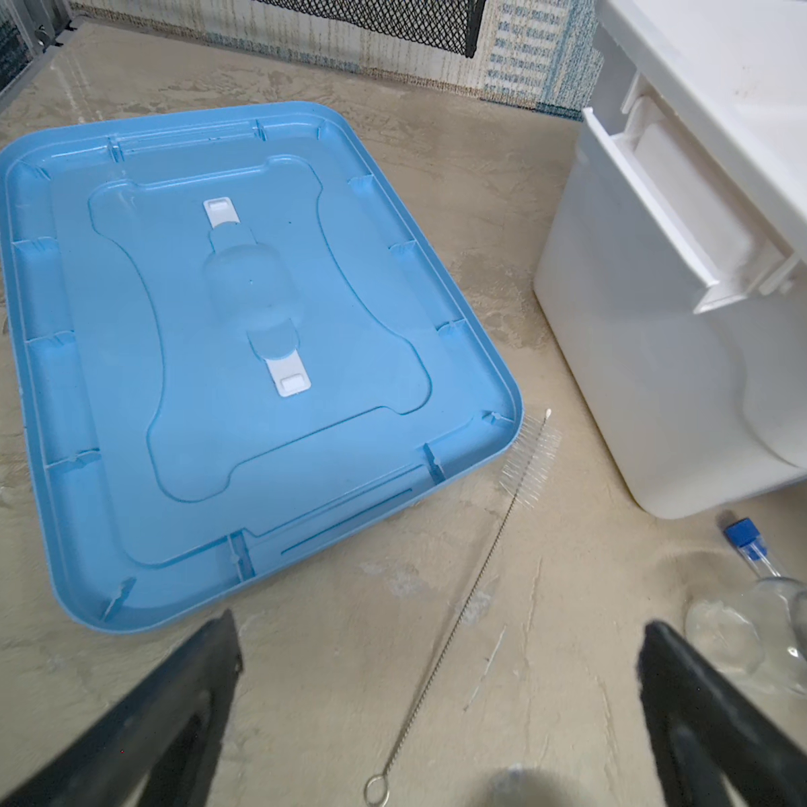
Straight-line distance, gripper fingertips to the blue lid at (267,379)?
0.204 metres

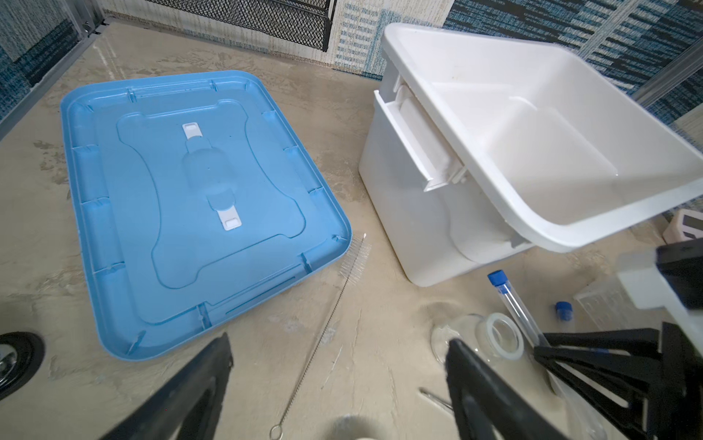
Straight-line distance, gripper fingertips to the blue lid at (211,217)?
0.233 metres

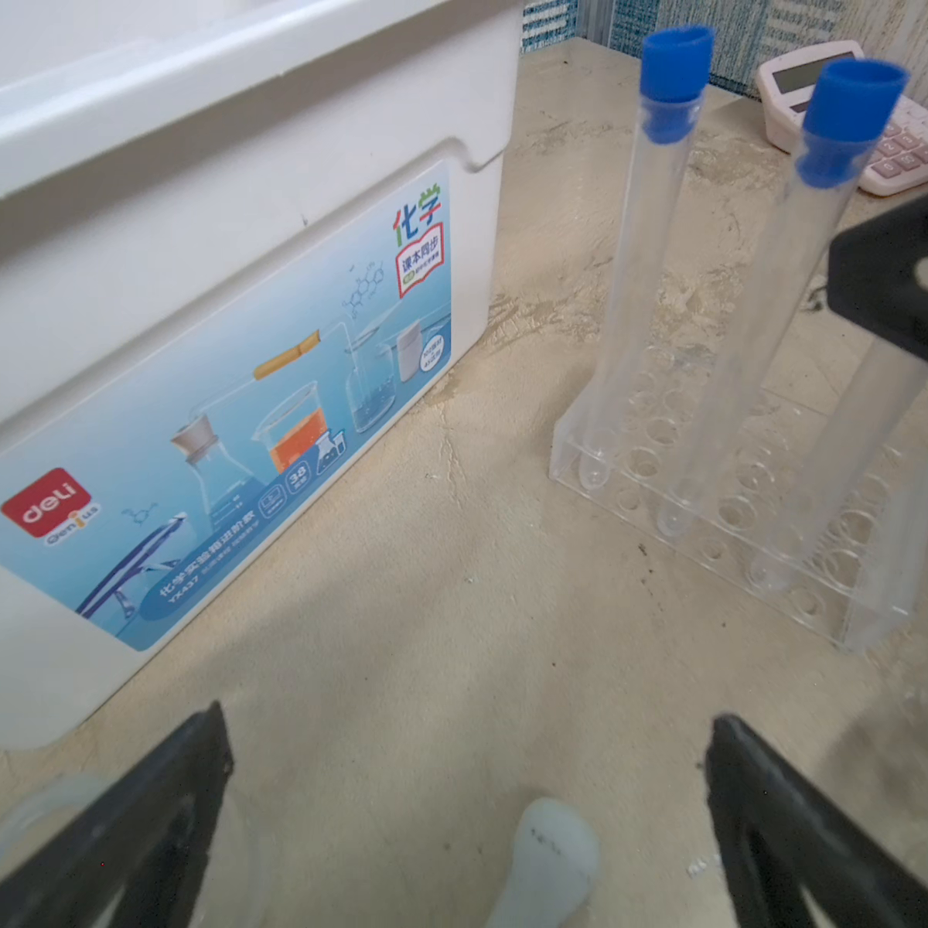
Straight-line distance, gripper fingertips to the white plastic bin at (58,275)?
0.120 metres

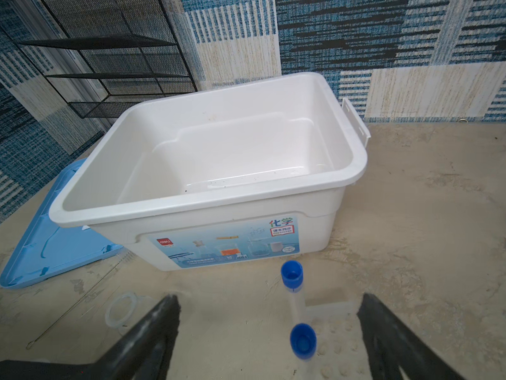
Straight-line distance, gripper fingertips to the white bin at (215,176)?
0.385 metres

